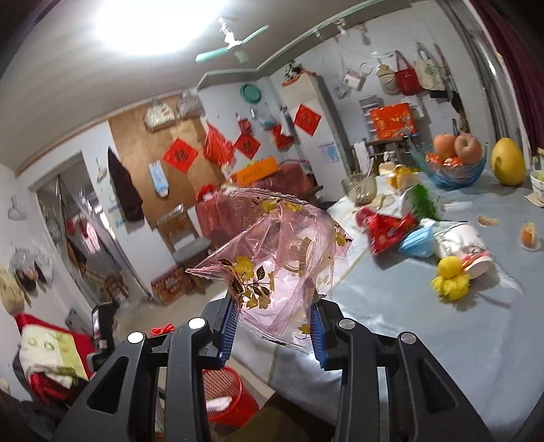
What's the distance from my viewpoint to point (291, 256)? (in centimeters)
9.9 cm

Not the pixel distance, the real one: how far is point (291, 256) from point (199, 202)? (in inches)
92.6 in

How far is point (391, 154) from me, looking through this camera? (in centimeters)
174.1 cm

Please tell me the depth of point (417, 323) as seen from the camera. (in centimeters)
18.2 cm

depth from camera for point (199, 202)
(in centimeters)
226.2 cm

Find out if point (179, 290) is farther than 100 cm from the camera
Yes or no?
yes

